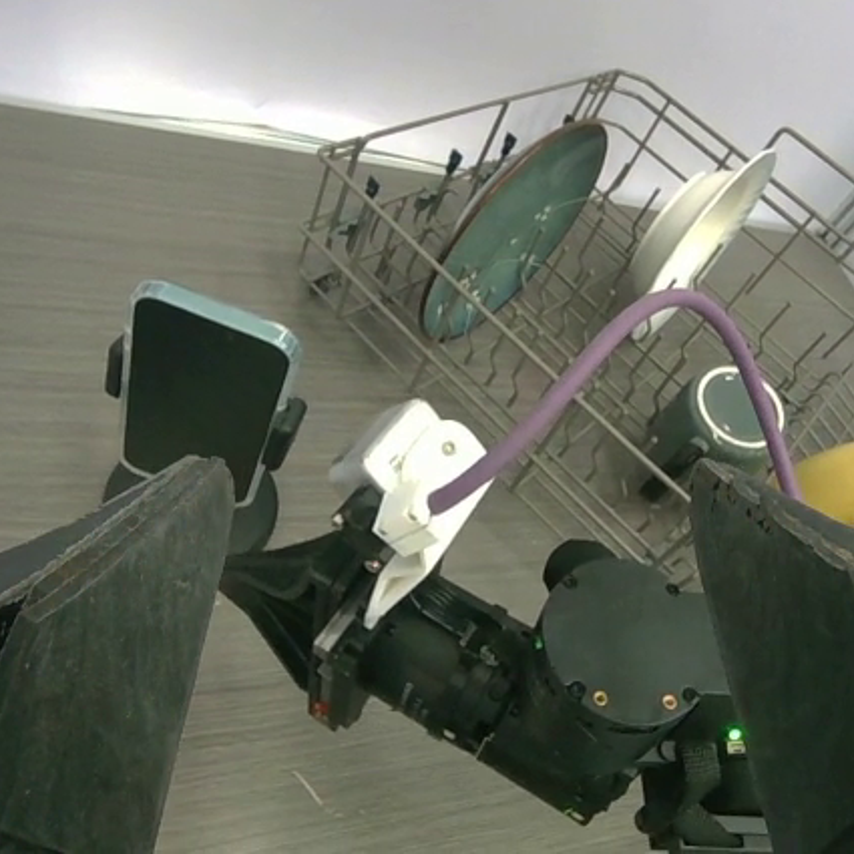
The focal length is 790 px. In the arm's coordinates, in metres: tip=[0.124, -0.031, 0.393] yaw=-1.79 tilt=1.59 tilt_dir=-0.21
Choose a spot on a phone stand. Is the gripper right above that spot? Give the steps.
Phone stand: at (256, 521)
Spot straight below the gripper: (224, 851)
Gap right in the picture: about -0.018 m (measured parallel to the ground, though from here the point appears right of the landing spot)
Gap up in the picture: about 0.197 m
Picture right, in the arm's axes = (cos(yaw), sin(yaw)) = (cos(-1.79), sin(-1.79)) = (-0.217, -0.976)
Picture up, in the arm's axes = (-sin(yaw), cos(yaw)) = (0.976, -0.217)
Move = gap right * picture right + gap up * picture up = -0.018 * (-0.217, -0.976) + 0.197 * (0.976, -0.217) = (0.196, -0.025) m
Target = tip + move = (0.124, -0.031) + (0.196, -0.025) = (0.320, -0.056) m
Distance to move = sqrt(0.196^2 + (-0.025)^2) = 0.198 m
Lined up (within 0.02 m)? 0.198 >= 0.02, so no
